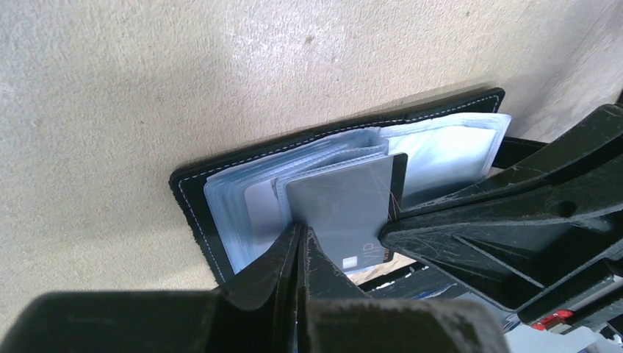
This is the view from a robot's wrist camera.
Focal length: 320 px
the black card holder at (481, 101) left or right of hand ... right
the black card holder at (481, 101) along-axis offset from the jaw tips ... 5 cm
